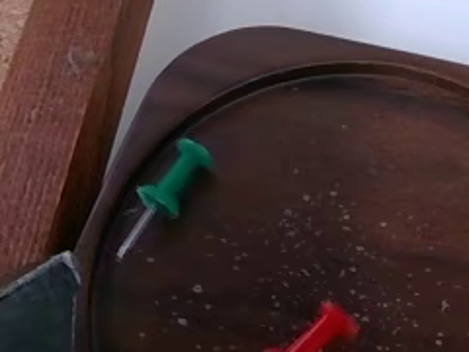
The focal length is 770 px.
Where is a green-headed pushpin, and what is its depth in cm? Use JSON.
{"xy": [163, 196], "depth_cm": 14.4}
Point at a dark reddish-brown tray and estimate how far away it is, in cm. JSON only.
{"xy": [425, 192], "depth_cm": 15.0}
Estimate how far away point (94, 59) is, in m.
0.155
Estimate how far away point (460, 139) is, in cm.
15.3
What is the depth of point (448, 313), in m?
0.140
